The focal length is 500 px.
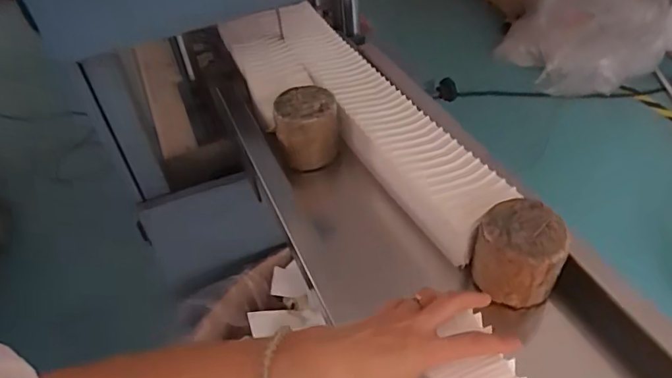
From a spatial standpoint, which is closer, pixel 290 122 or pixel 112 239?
pixel 290 122

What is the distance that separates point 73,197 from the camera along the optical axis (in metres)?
2.072

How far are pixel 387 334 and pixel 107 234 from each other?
1.992 metres

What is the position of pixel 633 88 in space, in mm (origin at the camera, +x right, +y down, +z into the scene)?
(1453, -491, 2445)

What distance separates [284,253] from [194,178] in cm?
26.6

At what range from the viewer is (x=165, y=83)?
129.4cm

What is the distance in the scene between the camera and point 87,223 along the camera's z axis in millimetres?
2104

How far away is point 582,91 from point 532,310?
2240 millimetres

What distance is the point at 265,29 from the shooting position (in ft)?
2.996

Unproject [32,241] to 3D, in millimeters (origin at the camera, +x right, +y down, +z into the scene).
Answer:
(-1232, 213, 2032)

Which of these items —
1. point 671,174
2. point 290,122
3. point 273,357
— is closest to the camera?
point 273,357

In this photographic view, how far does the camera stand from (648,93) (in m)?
2.446

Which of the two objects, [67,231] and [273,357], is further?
[67,231]

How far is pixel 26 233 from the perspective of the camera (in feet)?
6.697

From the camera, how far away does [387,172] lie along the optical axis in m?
0.708

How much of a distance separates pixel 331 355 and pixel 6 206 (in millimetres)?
2100

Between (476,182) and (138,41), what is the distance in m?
0.893

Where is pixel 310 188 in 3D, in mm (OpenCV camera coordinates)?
(-42, -2, 833)

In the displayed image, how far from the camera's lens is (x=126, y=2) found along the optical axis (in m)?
1.041

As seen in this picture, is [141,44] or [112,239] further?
[112,239]

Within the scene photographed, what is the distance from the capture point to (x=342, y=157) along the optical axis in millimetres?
790

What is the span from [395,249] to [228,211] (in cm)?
35.9

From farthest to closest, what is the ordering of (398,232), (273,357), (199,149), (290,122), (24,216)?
(24,216) > (199,149) > (398,232) > (290,122) > (273,357)
